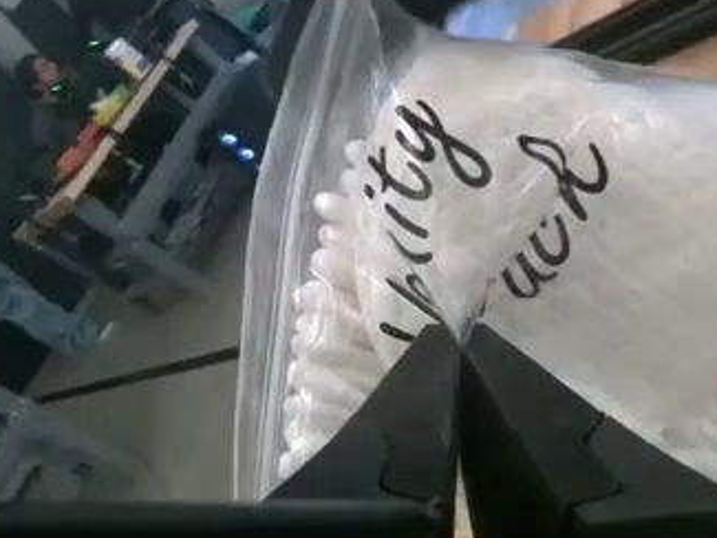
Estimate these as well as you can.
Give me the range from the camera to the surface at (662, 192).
around 10.2 cm

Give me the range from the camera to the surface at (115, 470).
around 314.8 cm

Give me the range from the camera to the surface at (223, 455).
around 261.7 cm

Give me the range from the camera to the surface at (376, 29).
around 12.7 cm

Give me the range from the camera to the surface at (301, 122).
around 12.6 cm

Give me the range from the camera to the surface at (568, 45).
around 66.6 cm

